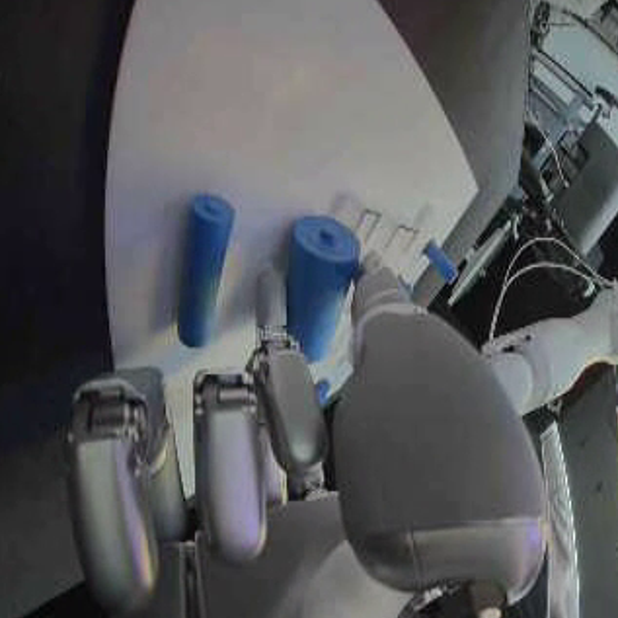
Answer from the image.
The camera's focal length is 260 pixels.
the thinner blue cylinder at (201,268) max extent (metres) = 0.047
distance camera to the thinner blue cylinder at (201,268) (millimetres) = 78
